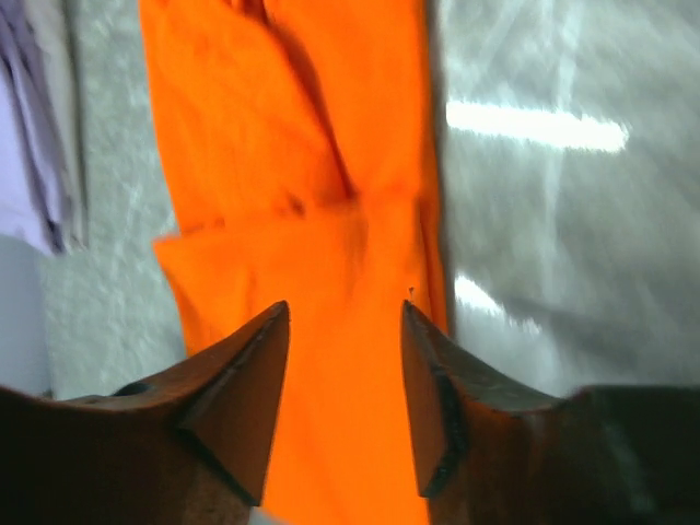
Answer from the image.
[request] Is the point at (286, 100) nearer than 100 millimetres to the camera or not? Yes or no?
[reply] no
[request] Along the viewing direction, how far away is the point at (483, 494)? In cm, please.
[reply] 6.0
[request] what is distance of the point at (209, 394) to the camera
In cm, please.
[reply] 7.5
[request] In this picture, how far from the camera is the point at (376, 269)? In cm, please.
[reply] 17.8
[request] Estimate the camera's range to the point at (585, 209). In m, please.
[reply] 0.140
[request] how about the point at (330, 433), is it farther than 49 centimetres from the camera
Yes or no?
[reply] no
